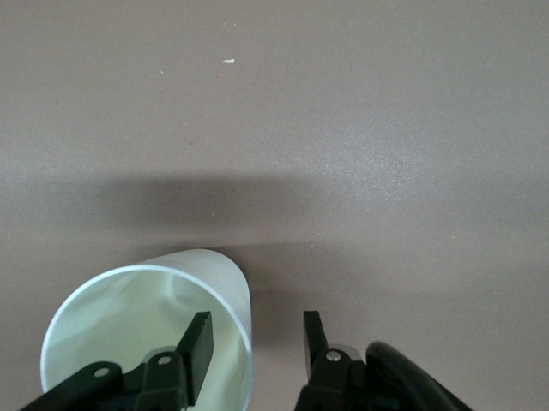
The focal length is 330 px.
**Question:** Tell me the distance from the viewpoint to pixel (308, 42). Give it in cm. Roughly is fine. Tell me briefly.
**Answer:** The camera is 19 centimetres from pixel (308, 42).

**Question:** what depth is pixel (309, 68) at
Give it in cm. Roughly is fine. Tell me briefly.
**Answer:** It's 19 centimetres away.

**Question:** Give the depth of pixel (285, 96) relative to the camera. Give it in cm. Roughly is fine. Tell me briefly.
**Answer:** 19 centimetres, roughly.

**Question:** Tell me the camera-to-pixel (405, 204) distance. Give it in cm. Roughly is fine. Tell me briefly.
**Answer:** About 19 centimetres from the camera.

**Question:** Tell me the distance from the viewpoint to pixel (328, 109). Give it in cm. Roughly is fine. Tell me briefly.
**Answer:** About 19 centimetres.

